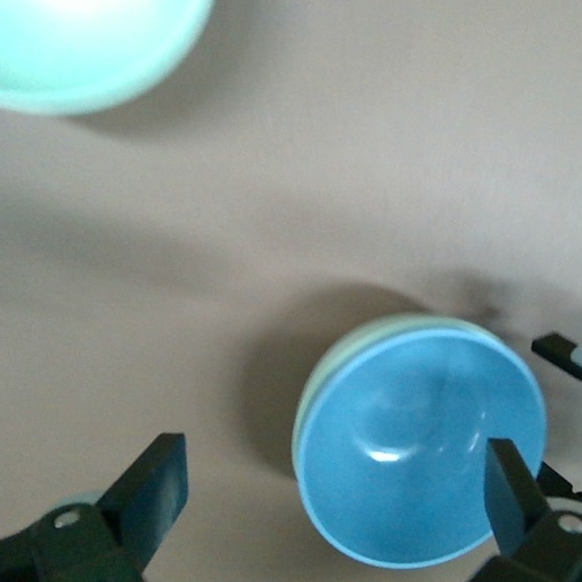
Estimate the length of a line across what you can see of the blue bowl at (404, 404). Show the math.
Physical span ~ 13.1 cm
Edges: (333, 545), (490, 333)
Span in the image = sqrt((490 - 333)**2 + (545 - 333)**2) = 264 px
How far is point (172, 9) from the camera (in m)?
0.215
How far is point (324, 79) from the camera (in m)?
0.264
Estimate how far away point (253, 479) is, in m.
0.314
